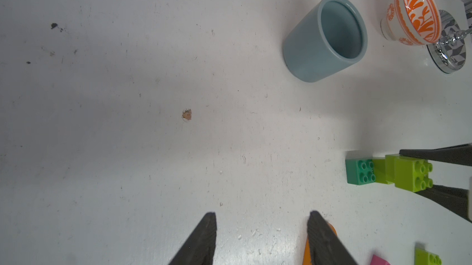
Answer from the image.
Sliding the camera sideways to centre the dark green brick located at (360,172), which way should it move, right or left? Right
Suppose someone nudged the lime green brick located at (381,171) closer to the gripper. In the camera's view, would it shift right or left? Left
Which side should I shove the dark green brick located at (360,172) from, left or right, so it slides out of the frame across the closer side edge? Left
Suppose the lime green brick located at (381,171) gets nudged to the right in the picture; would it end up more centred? No
